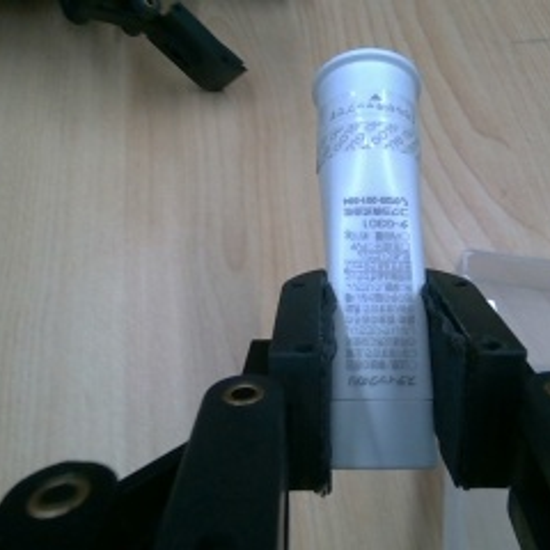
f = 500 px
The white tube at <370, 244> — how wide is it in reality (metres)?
0.018 metres
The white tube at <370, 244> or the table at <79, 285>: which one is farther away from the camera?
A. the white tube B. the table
B.
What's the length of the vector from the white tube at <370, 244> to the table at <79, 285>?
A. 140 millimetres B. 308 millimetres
A.
